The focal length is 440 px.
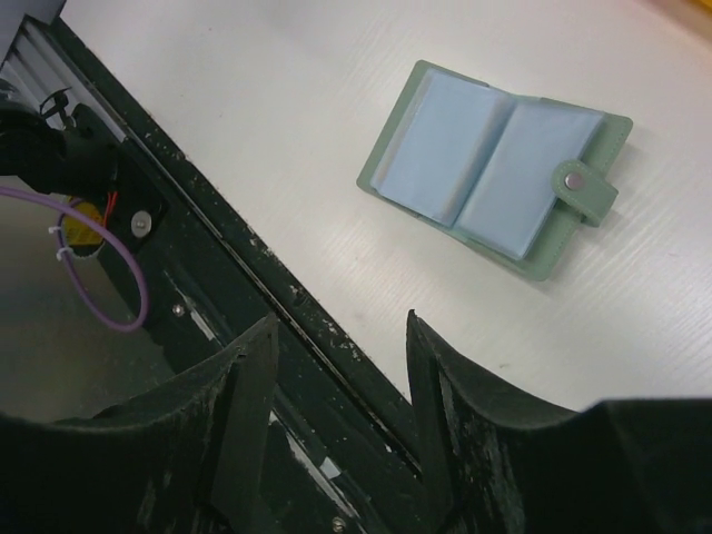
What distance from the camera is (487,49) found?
305 millimetres

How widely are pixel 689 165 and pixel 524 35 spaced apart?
0.134 metres

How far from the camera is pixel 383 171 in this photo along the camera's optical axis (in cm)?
32.3

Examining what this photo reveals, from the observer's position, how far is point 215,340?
1.309ft

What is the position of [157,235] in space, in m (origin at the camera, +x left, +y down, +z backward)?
(0.204, -0.035, -0.440)

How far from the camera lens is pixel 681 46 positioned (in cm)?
25.6

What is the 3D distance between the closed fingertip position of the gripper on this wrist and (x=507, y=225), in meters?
0.159

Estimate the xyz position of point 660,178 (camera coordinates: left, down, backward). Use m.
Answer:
(-0.179, -0.054, -0.257)

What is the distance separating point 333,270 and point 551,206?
170 millimetres

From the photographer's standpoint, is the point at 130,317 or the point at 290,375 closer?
the point at 290,375

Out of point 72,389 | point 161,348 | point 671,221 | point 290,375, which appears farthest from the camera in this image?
point 72,389

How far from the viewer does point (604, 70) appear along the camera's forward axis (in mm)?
273

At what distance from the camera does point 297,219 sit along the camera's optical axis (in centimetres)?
36.8

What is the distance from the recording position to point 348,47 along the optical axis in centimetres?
35.5

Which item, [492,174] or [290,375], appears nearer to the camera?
[492,174]

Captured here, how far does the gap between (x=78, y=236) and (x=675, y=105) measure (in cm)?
56.6

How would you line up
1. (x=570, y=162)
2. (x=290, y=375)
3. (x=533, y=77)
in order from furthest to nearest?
(x=290, y=375)
(x=533, y=77)
(x=570, y=162)

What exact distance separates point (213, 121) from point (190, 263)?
0.450 ft

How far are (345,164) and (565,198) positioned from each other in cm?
17.6

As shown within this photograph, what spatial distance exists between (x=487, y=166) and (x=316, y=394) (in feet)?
0.714

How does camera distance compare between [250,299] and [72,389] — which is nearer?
[250,299]

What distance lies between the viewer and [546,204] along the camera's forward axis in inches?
9.79

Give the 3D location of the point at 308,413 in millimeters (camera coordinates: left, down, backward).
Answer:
(41, 117, -356)

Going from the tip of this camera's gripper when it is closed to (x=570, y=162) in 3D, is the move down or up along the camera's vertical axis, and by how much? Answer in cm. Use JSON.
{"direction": "up", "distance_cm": 7.6}

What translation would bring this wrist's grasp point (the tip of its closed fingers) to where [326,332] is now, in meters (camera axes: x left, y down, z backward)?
(0.020, 0.031, -0.204)

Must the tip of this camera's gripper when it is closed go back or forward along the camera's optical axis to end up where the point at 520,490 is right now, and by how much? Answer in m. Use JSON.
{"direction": "back", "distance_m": 0.095}

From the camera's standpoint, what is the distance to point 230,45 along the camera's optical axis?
1.348 ft
